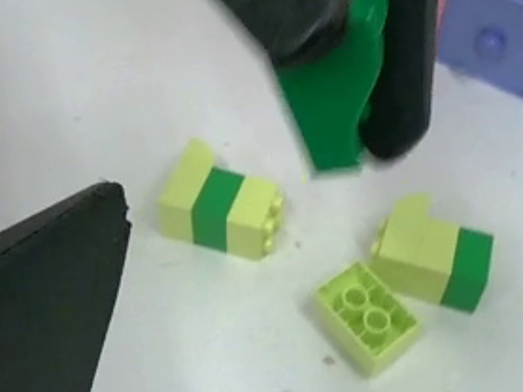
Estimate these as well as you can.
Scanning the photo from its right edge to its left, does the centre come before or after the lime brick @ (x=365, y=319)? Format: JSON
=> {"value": "after"}
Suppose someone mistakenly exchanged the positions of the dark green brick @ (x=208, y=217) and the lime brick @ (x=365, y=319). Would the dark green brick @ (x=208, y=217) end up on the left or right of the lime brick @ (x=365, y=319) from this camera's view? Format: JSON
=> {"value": "right"}
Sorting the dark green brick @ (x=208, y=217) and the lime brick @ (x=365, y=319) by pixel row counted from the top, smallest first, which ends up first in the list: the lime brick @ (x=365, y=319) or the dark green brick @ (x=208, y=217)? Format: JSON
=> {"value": "the dark green brick"}
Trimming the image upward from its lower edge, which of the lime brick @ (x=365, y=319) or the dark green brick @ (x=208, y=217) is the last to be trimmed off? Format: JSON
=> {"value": "the dark green brick"}
